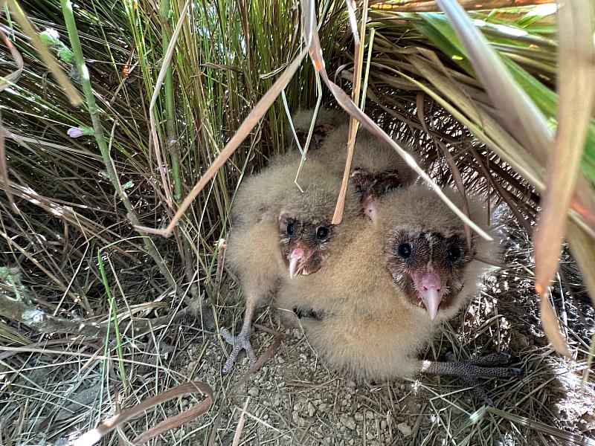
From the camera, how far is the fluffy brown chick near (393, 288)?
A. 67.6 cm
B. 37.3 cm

B. 37.3 cm

